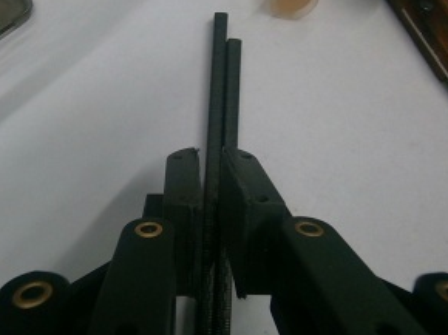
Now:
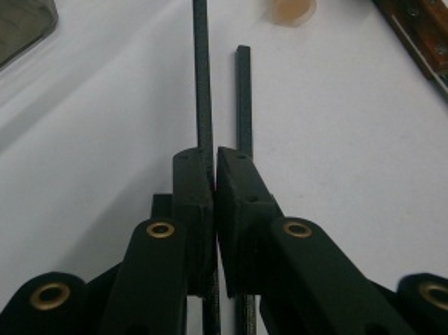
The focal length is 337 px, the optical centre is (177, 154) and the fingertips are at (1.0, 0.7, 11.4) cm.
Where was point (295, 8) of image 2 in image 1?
out of view
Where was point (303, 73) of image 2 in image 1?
[302, 71]
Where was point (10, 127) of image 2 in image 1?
out of view
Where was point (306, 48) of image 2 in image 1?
[307, 44]
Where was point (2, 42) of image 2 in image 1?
out of view
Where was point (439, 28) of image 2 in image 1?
out of view
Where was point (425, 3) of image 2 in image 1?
out of view
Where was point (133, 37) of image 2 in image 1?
[116, 28]
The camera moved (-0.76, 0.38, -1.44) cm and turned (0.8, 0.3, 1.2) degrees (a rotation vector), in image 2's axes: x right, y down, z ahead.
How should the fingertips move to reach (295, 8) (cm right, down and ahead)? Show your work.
Same point in image 1: out of view, so can't triangulate
Estimated depth ≈ 16.8 cm
Right of the camera = (x - centre x) × depth / focal length = (295 - 177) × 16.8 / 337 = 5.9 cm
Down from the camera = (y - centre y) × depth / focal length = (8 - 154) × 16.8 / 337 = -7.3 cm
Offset = (right, down, depth) - fingertips = (5.9, -7.3, 16.8) - (1.0, 0.7, 11.4) = (4.9, -8.0, 5.4) cm
Between the fingers? no
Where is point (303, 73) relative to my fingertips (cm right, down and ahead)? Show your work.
Same point in image 1: (302, 71)
Lens distortion: small
Corrected for the turn = (302, 71) rotated by (-0.8, -0.3, -1.2) degrees = (298, 74)
Parallax in x = 298 - 303 = -5 px, too small to triangulate
Estimated depth ≈ 16.4 cm
Right of the camera = (x - centre x) × depth / focal length = (303 - 177) × 16.4 / 337 = 6.1 cm
Down from the camera = (y - centre y) × depth / focal length = (73 - 154) × 16.4 / 337 = -3.9 cm
Offset = (right, down, depth) - fingertips = (6.1, -3.9, 16.4) - (1.0, 0.7, 11.4) = (5.1, -4.6, 5.0) cm
Between the fingers? no
